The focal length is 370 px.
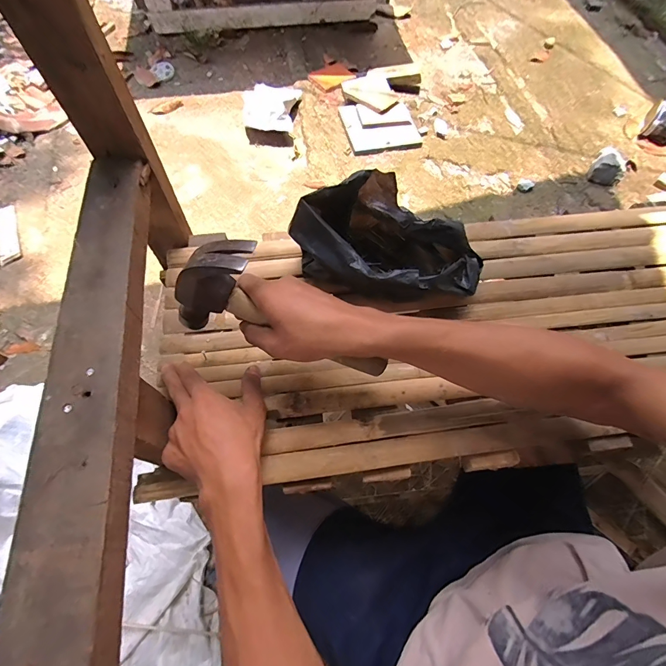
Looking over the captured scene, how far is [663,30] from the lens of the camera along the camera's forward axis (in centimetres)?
169.5

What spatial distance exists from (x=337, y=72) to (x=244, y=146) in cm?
51.3

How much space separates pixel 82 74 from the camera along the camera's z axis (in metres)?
0.329

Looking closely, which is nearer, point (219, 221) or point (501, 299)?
point (501, 299)

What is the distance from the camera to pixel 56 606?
209 mm

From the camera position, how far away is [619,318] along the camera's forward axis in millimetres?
481

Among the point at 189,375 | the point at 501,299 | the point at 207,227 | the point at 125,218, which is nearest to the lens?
the point at 125,218

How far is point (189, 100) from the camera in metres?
1.384

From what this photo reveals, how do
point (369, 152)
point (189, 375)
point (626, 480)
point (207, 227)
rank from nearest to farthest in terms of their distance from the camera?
1. point (189, 375)
2. point (626, 480)
3. point (207, 227)
4. point (369, 152)

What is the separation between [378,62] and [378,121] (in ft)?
1.626

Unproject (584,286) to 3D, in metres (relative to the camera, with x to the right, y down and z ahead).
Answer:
(0.340, -0.063, 0.499)

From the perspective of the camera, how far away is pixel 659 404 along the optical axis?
0.991 feet

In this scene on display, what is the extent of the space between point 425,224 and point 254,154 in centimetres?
104.3

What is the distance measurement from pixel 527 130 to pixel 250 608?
1.657m

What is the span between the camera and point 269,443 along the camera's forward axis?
1.311 ft

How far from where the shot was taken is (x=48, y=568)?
0.217 metres

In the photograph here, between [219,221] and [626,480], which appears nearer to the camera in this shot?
[626,480]

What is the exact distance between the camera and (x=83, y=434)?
0.840 feet

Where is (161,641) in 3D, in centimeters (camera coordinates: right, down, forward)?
(-30.1, 54.2, 65.1)

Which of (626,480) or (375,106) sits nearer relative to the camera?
(626,480)

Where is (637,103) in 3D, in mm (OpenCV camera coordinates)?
(1227, -925, 1491)

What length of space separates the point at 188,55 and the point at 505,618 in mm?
1933

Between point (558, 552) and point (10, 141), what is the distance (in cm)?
184.1
